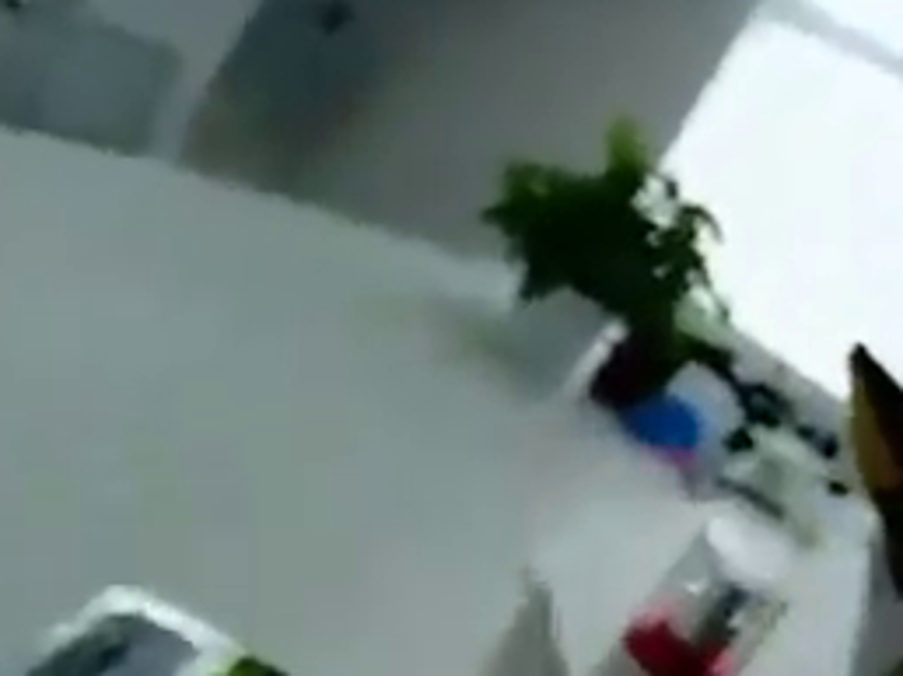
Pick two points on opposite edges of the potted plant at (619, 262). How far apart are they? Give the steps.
Actual size ≈ 34.7 cm
Opposite edges: (547, 167), (687, 351)
Size in pixels = √((687 - 547)² + (351 - 167)²) = 231 px
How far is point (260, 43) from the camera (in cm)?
296.8
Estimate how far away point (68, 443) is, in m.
0.360
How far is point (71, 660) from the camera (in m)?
0.245
